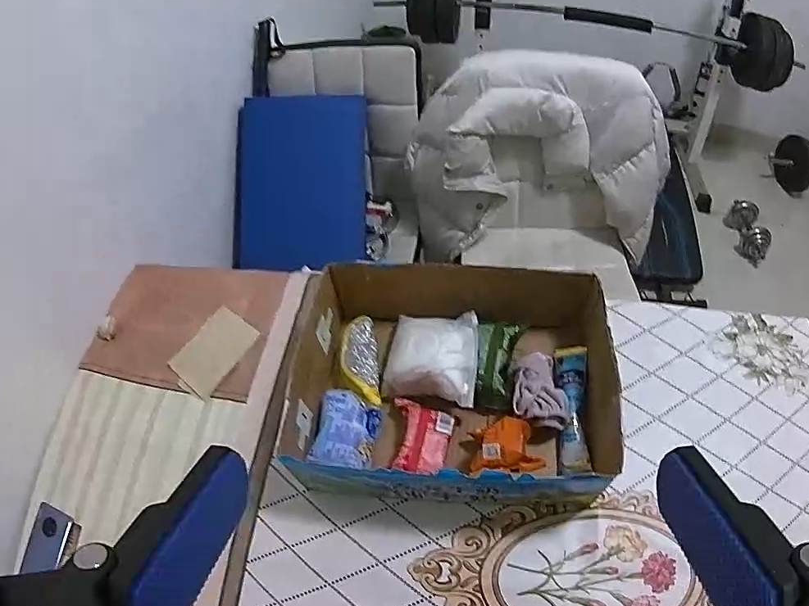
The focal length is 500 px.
Who's closer to the camera, the white puffer jacket at column 529, row 110 or the flower medallion at column 564, row 573?
[1] the flower medallion
[2] the white puffer jacket
1
Does the blue pack at column 340, row 425 or the barbell rack at column 603, row 19 sit farther from the camera?
[1] the blue pack
[2] the barbell rack
2
Which lies at the greater depth: the blue mat at column 299, row 176 or the pink cloth at column 538, row 391?
[1] the pink cloth
[2] the blue mat
2
How far should the jaws open to grab the white bag at column 431, row 356?
[1] 10.4 centimetres
[2] 5.3 centimetres
[3] 20.3 centimetres
[4] 2.7 centimetres
1
Please determine how far apart the white puffer jacket at column 529, row 110 and the barbell rack at column 603, row 19 are.
[1] 47.0 centimetres
[2] 23.0 centimetres
[3] 96.0 centimetres
3
